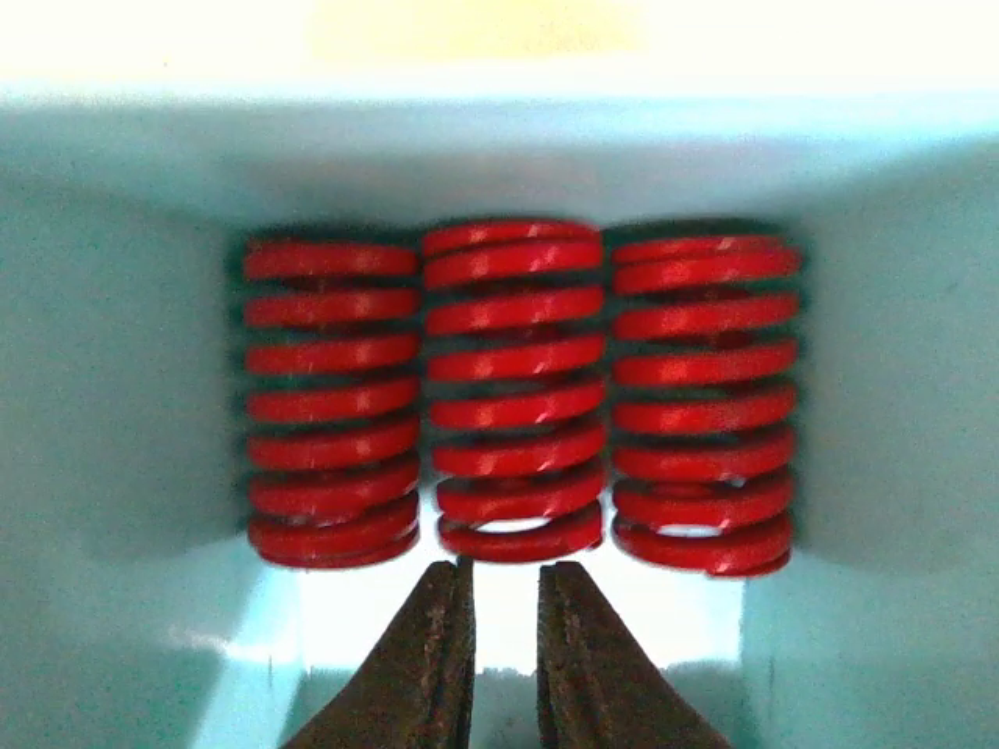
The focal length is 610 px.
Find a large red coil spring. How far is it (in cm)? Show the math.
Pixel: (706, 443)
Opposite edges: (703, 570), (707, 237)
Span in pixels = sqrt((707 - 703)^2 + (570 - 237)^2) = 333 px
Real span: about 4.8 cm
Depth = focal length * real span / span in pixels = 610 * 4.8 / 333 = 8.8 cm
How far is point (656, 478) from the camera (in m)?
0.091
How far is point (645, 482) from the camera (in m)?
0.094
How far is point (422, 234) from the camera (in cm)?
9.6
